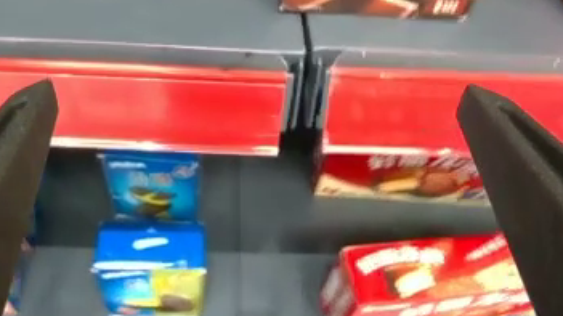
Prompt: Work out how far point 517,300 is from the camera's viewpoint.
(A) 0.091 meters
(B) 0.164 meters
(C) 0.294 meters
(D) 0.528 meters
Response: D

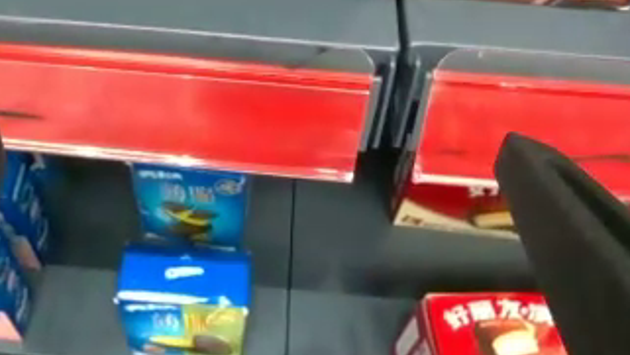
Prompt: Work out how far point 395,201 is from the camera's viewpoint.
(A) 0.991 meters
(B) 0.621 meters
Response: B

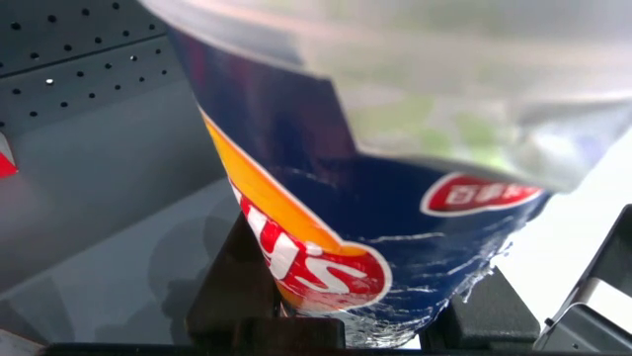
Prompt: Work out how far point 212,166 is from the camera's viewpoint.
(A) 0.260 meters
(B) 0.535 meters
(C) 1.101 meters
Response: A

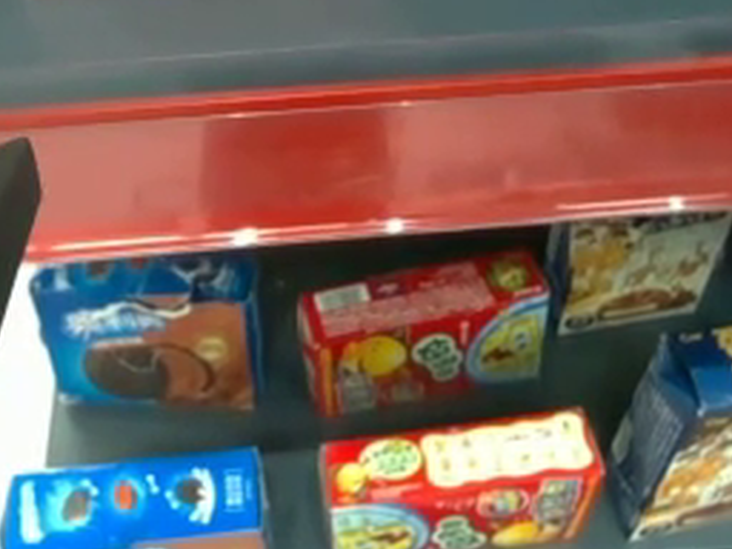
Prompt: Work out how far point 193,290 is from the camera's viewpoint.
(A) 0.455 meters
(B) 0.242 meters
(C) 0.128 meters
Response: A

